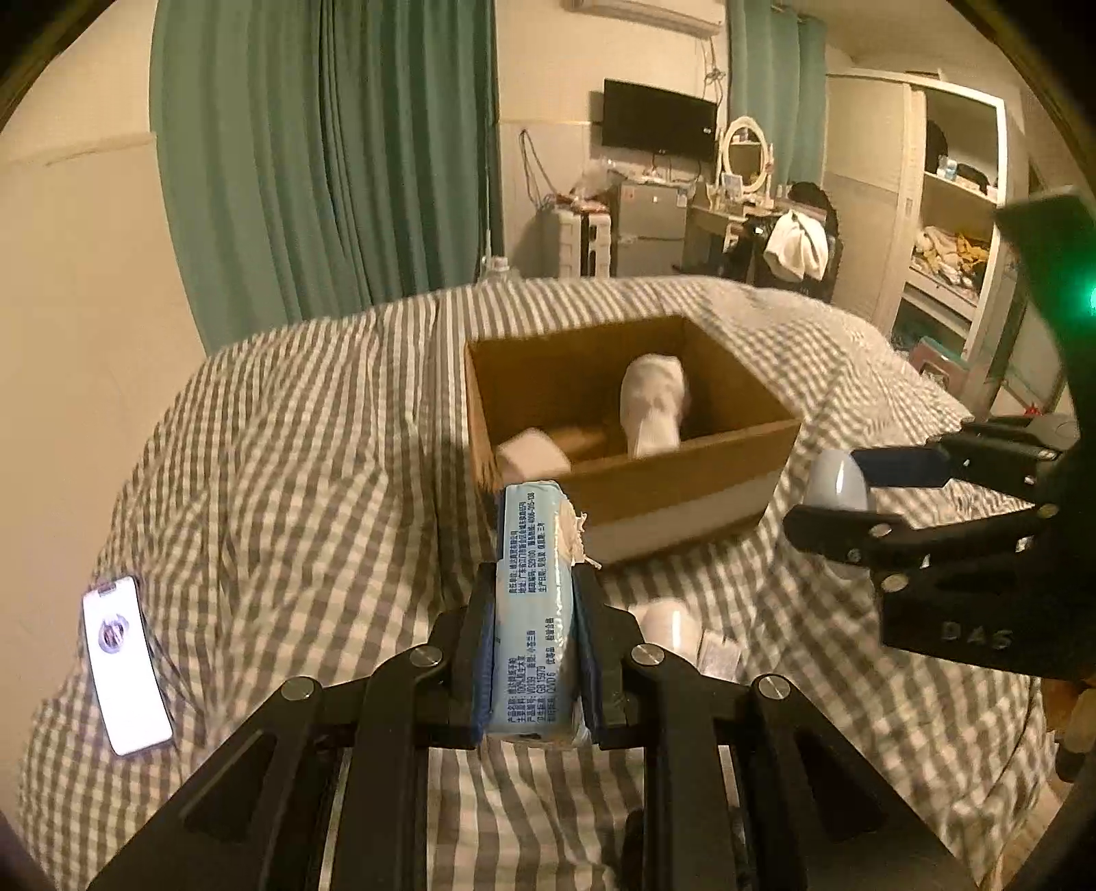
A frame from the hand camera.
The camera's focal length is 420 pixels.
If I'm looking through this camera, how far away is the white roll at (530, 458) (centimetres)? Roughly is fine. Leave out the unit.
28

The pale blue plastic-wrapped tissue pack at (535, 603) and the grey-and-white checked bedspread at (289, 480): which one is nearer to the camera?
pale blue plastic-wrapped tissue pack

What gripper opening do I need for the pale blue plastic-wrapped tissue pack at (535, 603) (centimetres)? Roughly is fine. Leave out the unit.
2

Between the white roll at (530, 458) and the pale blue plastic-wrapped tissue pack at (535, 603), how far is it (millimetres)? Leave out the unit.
187

